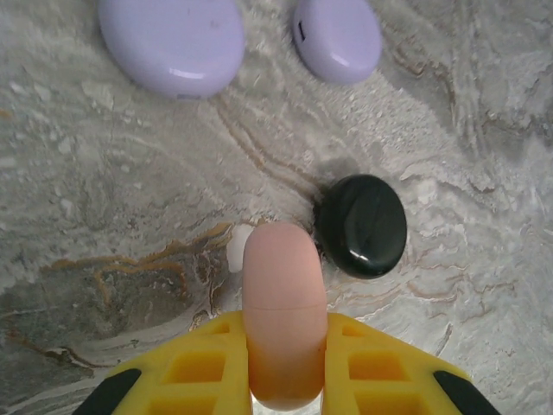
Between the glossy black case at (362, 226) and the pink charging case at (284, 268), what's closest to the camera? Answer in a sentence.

The pink charging case is nearer.

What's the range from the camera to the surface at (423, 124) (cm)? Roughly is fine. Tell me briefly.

Approximately 22 centimeters.

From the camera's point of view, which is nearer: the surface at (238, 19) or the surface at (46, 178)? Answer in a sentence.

It's the surface at (46, 178).

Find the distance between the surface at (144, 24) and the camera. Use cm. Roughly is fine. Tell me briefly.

Looks like 11 centimeters.

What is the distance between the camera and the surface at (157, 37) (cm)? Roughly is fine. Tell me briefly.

Roughly 11 centimeters from the viewpoint.

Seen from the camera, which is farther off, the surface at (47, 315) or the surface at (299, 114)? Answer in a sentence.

The surface at (299, 114) lies farther out.

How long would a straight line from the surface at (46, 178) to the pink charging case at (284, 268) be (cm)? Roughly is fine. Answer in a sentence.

My estimate is 8 centimeters.

